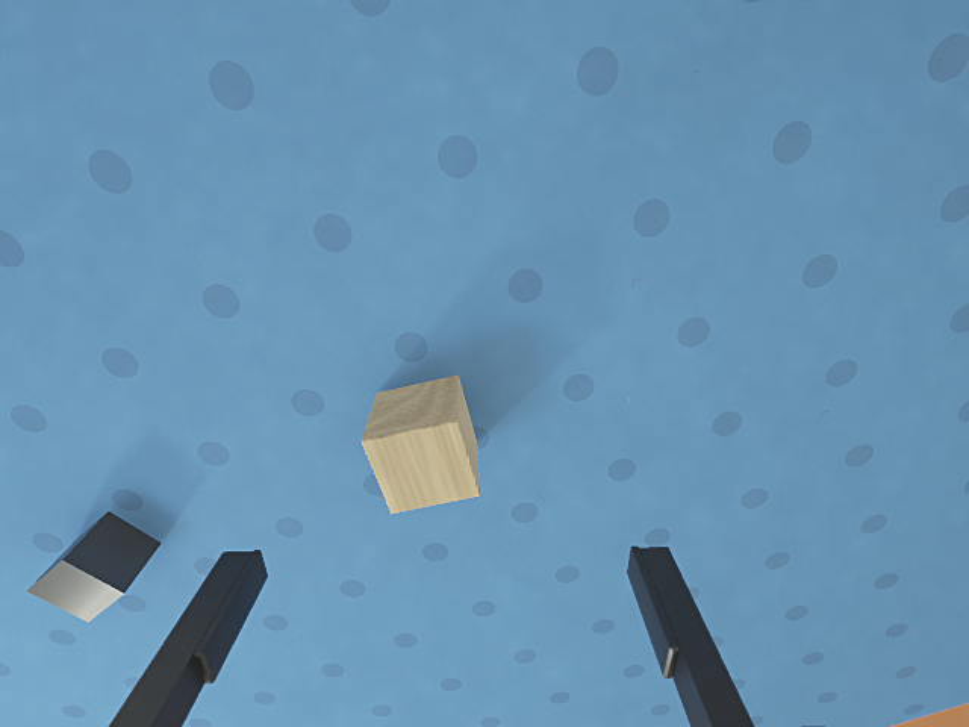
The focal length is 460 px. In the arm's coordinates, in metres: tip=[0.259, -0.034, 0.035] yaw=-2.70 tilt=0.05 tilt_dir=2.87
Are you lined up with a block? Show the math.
Block: pixel (423, 446)
Where the gripper would land: (453, 370)
Offset right in the picture ≈ -0.012 m
Offset up in the picture ≈ -0.013 m
Picture right, in the arm's axes = (cos(yaw), sin(yaw)) = (cos(-2.70), sin(-2.70)) = (-0.904, -0.427)
Picture up, in the arm's axes = (-sin(yaw), cos(yaw)) = (0.427, -0.904)
Move = offset right × picture right + offset up × picture up = -0.012 × (-0.904, -0.427) + (-0.013) × (0.427, -0.904) = (0.005, 0.017) m
Goal = tip + move = (0.259, -0.034) + (0.005, 0.017) = (0.264, -0.017) m
Distance to move = √(0.005² + 0.017²) = 0.018 m
Lined up (within 0.02 m)? 0.018 < 0.02, so yes
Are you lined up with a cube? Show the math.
Cube: pixel (96, 568)
Where the gripper would land: (453, 370)
Offset right in the picture ≈ -0.177 m
Offset up in the picture ≈ -0.089 m
Picture right, in the arm's axes = (cos(yaw), sin(yaw)) = (cos(-2.70), sin(-2.70)) = (-0.904, -0.427)
Picture up, in the arm's axes = (-sin(yaw), cos(yaw)) = (0.427, -0.904)
Move = offset right × picture right + offset up × picture up = -0.177 × (-0.904, -0.427) + (-0.089) × (0.427, -0.904) = (0.122, 0.156) m
Goal = tip + move = (0.259, -0.034) + (0.122, 0.156) = (0.381, 0.122) m
Distance to move = √(0.122² + 0.156²) = 0.198 m
Lined up (within 0.02 m)? 0.198 ≥ 0.02, so no
